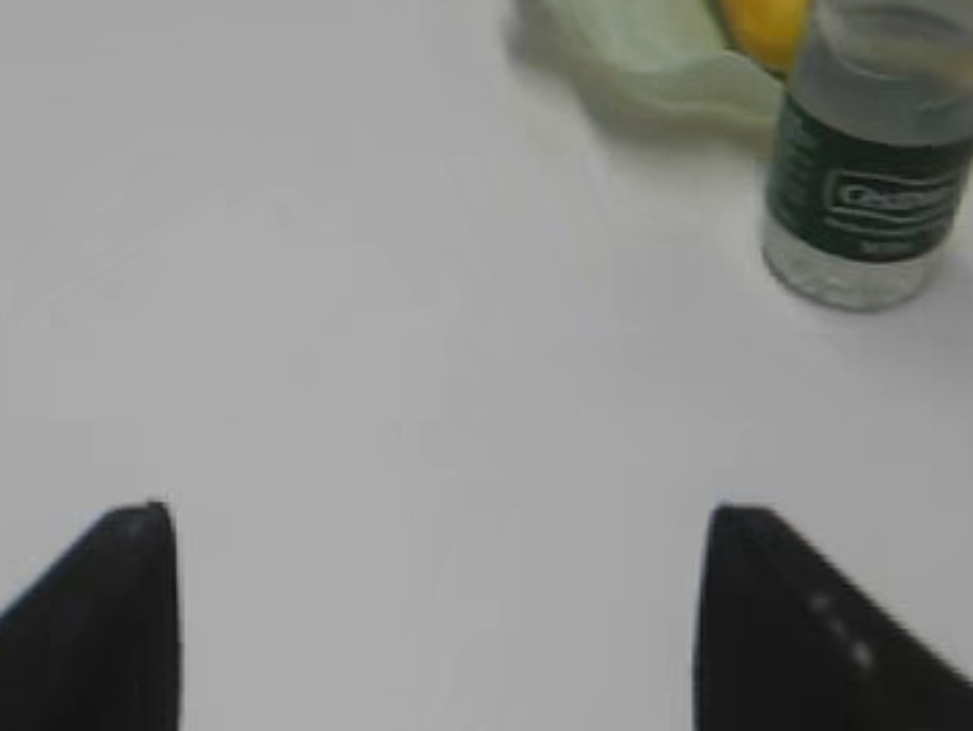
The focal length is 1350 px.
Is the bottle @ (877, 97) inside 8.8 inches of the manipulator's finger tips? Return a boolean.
false

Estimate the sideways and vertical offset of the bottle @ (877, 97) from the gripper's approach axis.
5.5 inches right, 1.3 inches down

